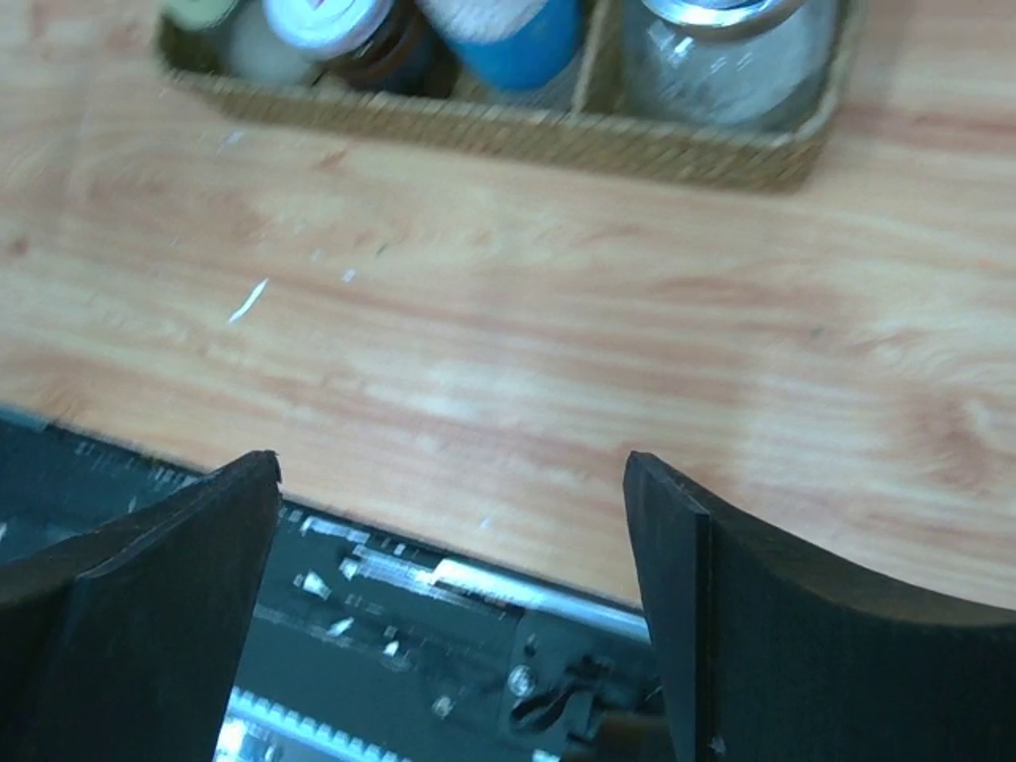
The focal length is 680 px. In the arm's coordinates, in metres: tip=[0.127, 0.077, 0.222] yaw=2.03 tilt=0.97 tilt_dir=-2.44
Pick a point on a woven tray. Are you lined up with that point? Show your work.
Woven tray: at (588, 138)
Going straight down, the gripper lands at: (602, 438)
Gap right in the picture ≈ 0.003 m
Gap up in the picture ≈ 0.137 m
Picture right, in the arm's axes = (cos(yaw), sin(yaw)) = (cos(2.03), sin(2.03)) = (-0.443, 0.896)
Picture up, in the arm's axes = (-sin(yaw), cos(yaw)) = (-0.896, -0.443)
Move = gap right × picture right + gap up × picture up = 0.003 × (-0.443, 0.896) + 0.137 × (-0.896, -0.443) = (-0.124, -0.058) m
New position = tip + move = (0.127, 0.077) + (-0.124, -0.058) = (0.003, 0.019) m
Distance to move = √((-0.124)² + (-0.058)²) = 0.137 m
Lined up (within 0.02 m)? 0.137 ≥ 0.02, so no
